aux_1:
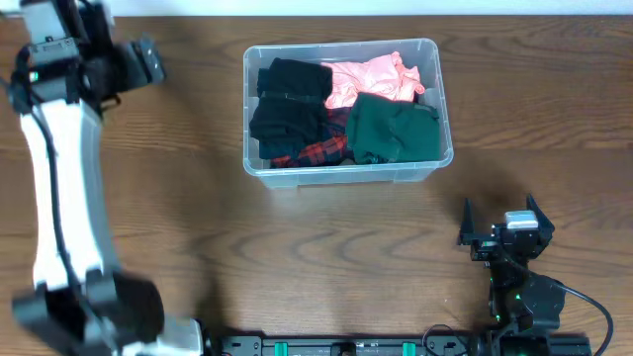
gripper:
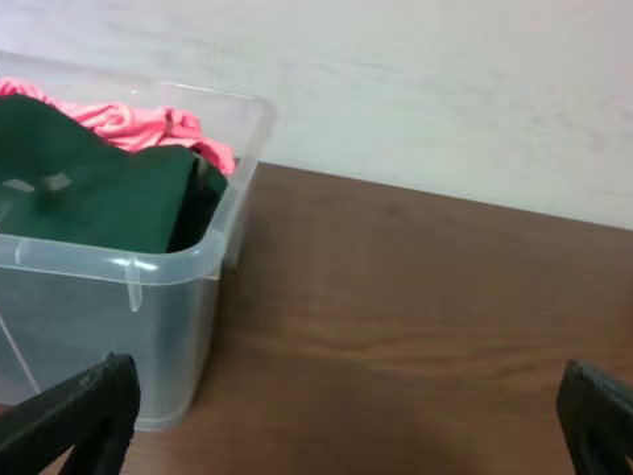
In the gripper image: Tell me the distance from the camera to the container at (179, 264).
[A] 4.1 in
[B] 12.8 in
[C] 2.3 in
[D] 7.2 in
[D] 7.2 in
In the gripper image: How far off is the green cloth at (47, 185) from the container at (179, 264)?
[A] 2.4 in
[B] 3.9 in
[B] 3.9 in
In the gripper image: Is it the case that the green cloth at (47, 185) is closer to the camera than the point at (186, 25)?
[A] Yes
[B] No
[A] Yes
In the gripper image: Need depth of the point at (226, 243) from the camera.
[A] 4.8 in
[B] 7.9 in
[B] 7.9 in
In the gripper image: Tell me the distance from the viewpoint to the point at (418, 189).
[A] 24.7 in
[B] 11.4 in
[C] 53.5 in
[A] 24.7 in
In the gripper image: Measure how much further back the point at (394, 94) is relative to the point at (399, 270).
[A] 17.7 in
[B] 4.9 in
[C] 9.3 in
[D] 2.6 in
[B] 4.9 in
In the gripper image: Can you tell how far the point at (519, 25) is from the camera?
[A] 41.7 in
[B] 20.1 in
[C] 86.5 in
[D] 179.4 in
[B] 20.1 in
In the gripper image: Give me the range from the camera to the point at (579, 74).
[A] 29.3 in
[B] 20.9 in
[B] 20.9 in
